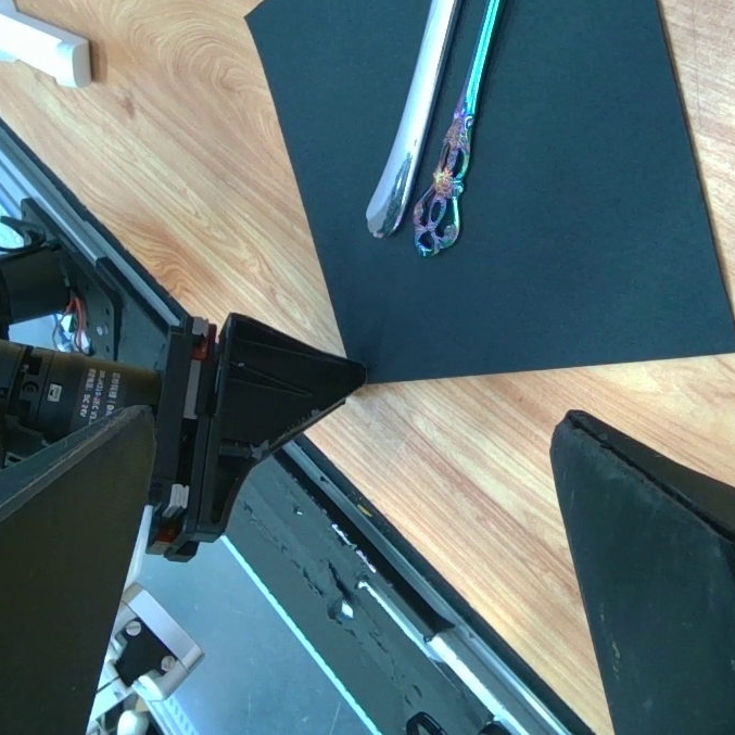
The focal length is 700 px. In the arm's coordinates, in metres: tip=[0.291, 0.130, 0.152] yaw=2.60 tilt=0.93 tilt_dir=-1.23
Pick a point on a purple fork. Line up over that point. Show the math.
Purple fork: at (465, 132)
Going straight down, the gripper lands at: (648, 293)
Error right in the image ≈ -0.082 m
Error up in the image ≈ 0.050 m
Image right, in the arm's axes = (cos(yaw), sin(yaw)) = (cos(2.60), sin(2.60)) = (-0.857, 0.516)
Image up, in the arm's axes = (-sin(yaw), cos(yaw)) = (-0.516, -0.857)
Move = error right × image right + error up × image up = -0.082 × (-0.857, 0.516) + 0.050 × (-0.516, -0.857) = (0.044, -0.085) m
Goal = tip + move = (0.291, 0.130) + (0.044, -0.085) = (0.335, 0.045) m
Length of the move = √(0.044² + (-0.085)²) = 0.096 m
Lined up before the move (within 0.02 m)? 0.096 ≥ 0.02, so no
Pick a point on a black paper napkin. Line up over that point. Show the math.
Black paper napkin: at (547, 198)
Going straight down, the gripper lands at: (648, 293)
Error right in the image ≈ -0.043 m
Error up in the image ≈ 0.028 m
Image right, in the arm's axes = (cos(yaw), sin(yaw)) = (cos(2.60), sin(2.60)) = (-0.857, 0.516)
Image up, in the arm's axes = (-sin(yaw), cos(yaw)) = (-0.516, -0.857)
Move = error right × image right + error up × image up = -0.043 × (-0.857, 0.516) + 0.028 × (-0.516, -0.857) = (0.022, -0.046) m
Goal = tip + move = (0.291, 0.130) + (0.022, -0.046) = (0.313, 0.084) m
Length of the move = √(0.022² + (-0.046)²) = 0.051 m
Lined up before the move (within 0.02 m)? 0.051 ≥ 0.02, so no
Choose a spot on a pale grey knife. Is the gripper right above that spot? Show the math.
Pale grey knife: at (419, 100)
Going straight down, the gripper lands at: (648, 293)
Error right in the image ≈ -0.103 m
Error up in the image ≈ 0.063 m
Image right, in the arm's axes = (cos(yaw), sin(yaw)) = (cos(2.60), sin(2.60)) = (-0.857, 0.516)
Image up, in the arm's axes = (-sin(yaw), cos(yaw)) = (-0.516, -0.857)
Move = error right × image right + error up × image up = -0.103 × (-0.857, 0.516) + 0.063 × (-0.516, -0.857) = (0.056, -0.107) m
Goal = tip + move = (0.291, 0.130) + (0.056, -0.107) = (0.347, 0.023) m
Length of the move = √(0.056² + (-0.107)²) = 0.121 m
Lined up (within 0.02 m)? 0.121 ≥ 0.02, so no
